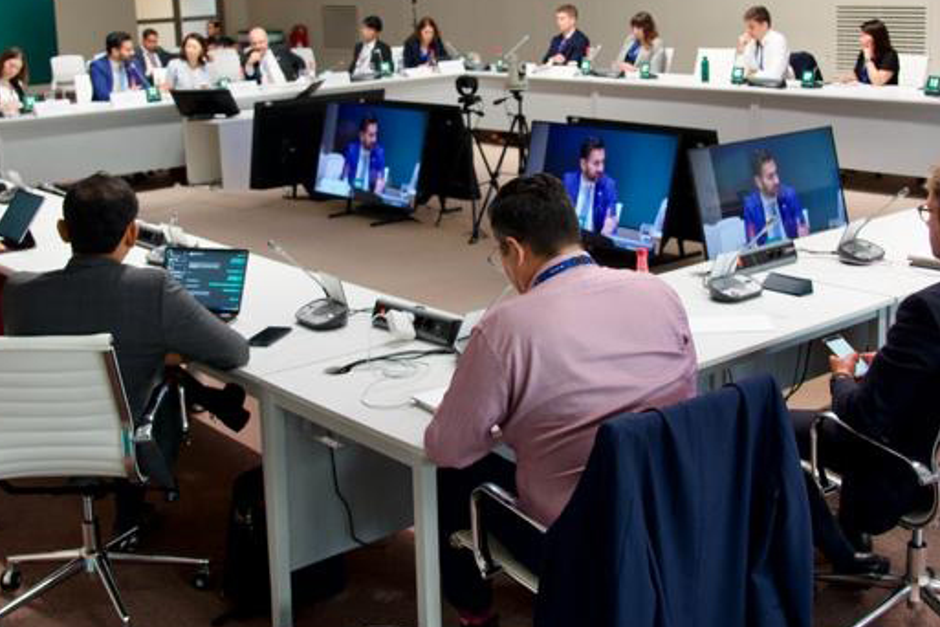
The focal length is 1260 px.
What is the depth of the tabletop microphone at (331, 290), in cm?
386.9
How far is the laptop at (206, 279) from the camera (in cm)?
405.5
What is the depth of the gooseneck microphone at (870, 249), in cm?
457.0
